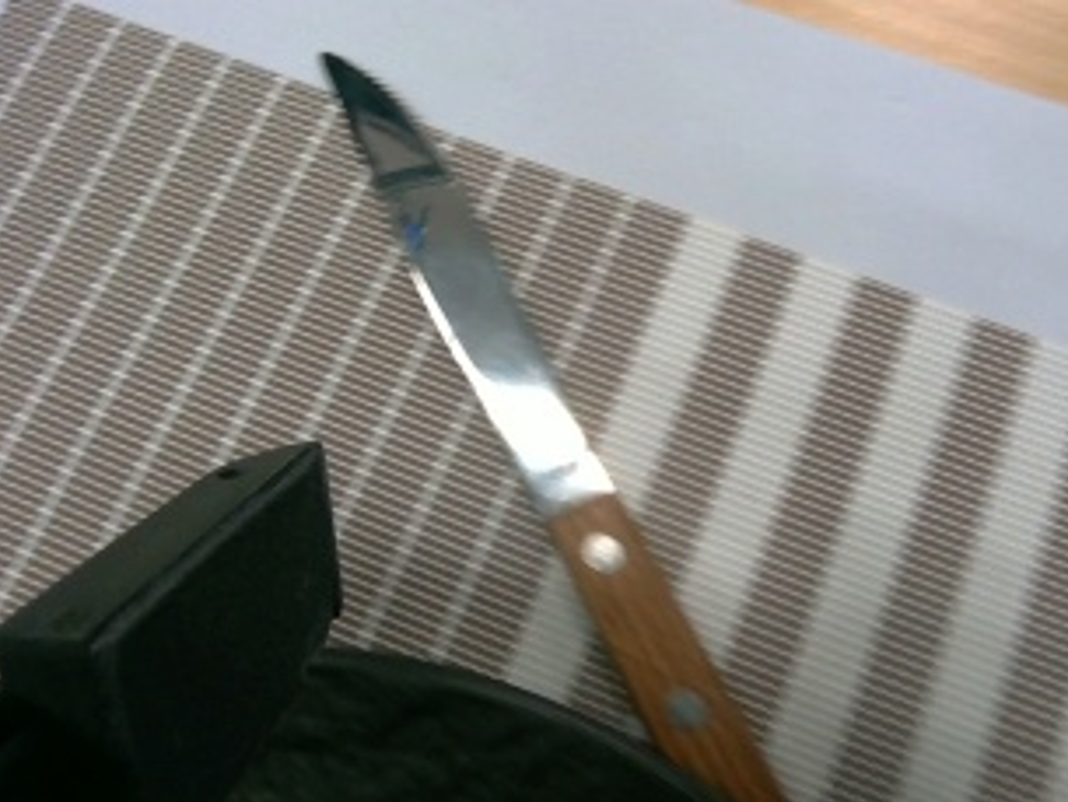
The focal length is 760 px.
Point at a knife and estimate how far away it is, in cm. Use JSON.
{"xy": [695, 719], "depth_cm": 12.3}
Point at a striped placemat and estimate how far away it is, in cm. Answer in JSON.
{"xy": [162, 323], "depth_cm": 14.4}
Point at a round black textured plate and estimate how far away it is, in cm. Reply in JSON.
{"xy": [414, 751], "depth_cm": 10.8}
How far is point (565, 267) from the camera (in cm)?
14.5
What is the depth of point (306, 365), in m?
0.14
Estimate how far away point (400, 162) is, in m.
0.15
